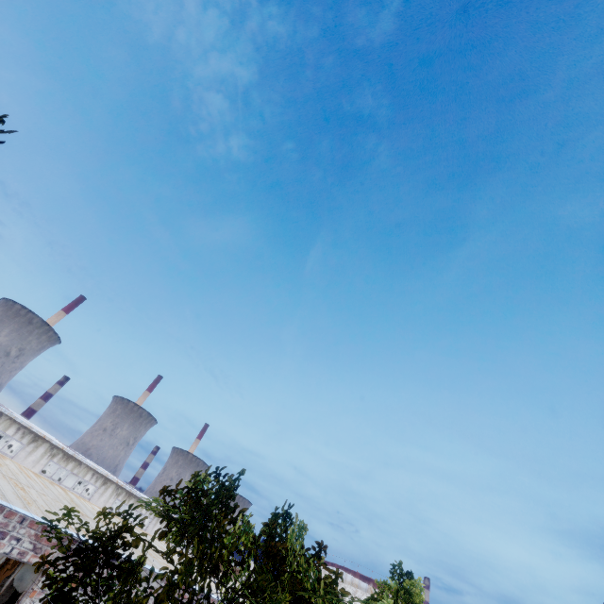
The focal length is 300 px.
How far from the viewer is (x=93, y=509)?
12.7 m

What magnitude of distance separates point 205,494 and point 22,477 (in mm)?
7559

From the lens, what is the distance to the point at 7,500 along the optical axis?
7.12 metres

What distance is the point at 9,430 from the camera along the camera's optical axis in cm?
2348

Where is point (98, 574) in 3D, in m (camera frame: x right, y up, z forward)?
(-3.29, -4.41, 4.89)

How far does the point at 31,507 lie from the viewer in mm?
7805

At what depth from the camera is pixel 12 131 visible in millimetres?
2658

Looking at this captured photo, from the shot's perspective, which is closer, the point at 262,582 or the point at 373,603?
the point at 373,603

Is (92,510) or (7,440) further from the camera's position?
(7,440)

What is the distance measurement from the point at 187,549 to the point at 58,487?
10474 mm

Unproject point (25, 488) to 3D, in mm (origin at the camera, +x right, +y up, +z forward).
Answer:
(-8269, -5564, 9016)

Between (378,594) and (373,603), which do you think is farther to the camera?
(378,594)

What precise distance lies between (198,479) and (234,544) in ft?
8.01

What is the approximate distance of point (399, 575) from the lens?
733 inches

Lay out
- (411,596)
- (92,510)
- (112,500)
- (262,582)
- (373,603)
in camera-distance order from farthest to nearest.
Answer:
(112,500), (411,596), (92,510), (262,582), (373,603)

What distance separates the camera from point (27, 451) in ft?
79.8

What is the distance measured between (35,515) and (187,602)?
16.3 feet

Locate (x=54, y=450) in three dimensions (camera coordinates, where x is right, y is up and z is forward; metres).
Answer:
(-21.16, -12.70, 25.80)

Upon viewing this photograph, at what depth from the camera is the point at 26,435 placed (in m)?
24.3

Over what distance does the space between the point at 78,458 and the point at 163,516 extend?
28452mm

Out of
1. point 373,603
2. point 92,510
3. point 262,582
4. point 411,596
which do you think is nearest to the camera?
point 373,603

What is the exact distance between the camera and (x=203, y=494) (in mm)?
7270

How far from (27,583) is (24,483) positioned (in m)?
13.4
